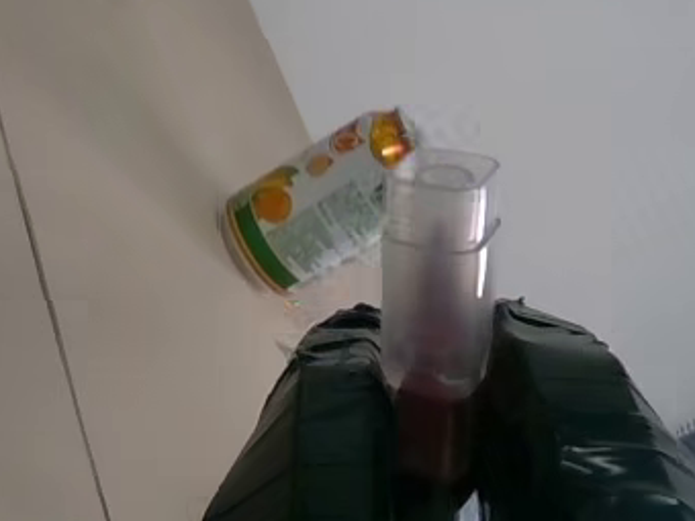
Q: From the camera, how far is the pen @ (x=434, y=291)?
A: 7.6 cm.
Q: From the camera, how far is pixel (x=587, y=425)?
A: 6.6 cm.
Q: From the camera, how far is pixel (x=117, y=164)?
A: 35.5 cm.
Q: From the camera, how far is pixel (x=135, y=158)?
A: 37.8 cm.
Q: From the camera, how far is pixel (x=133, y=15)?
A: 46.2 cm.
